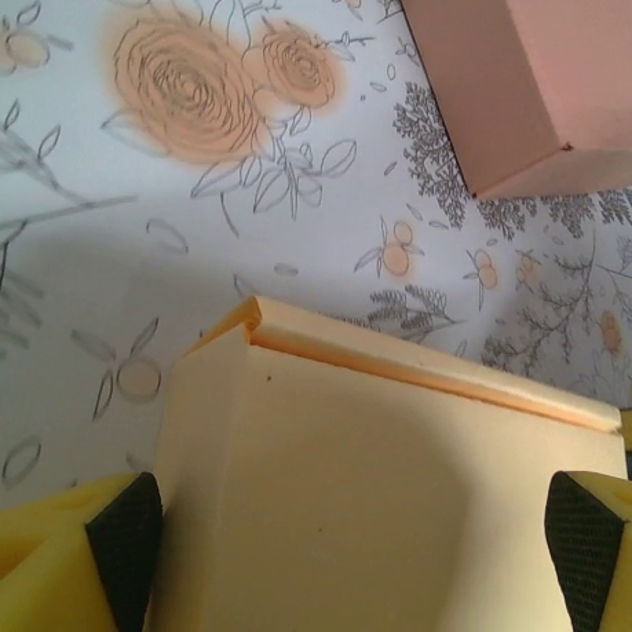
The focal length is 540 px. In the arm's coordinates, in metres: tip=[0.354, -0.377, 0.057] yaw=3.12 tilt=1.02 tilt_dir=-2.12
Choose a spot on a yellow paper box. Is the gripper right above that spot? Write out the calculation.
Yellow paper box: at (382, 494)
Spot straight below the gripper: (355, 498)
Gap right in the image ~ 0.001 m
Gap up in the image ~ 0.001 m
Image right, in the arm's axes = (cos(yaw), sin(yaw)) = (cos(3.12), sin(3.12)) = (-1.000, 0.022)
Image up, in the arm's axes = (-sin(yaw), cos(yaw)) = (-0.022, -1.000)
Move = gap right * image right + gap up * image up = 0.001 * (-1.000, 0.022) + 0.001 * (-0.022, -1.000) = (-0.001, -0.001) m
New position = tip + move = (0.354, -0.377) + (-0.001, -0.001) = (0.353, -0.378) m
Distance to move = sqrt((-0.001)**2 + (-0.001)**2) = 0.001 m
Lined up (within 0.02 m)? 0.001 < 0.02, so yes
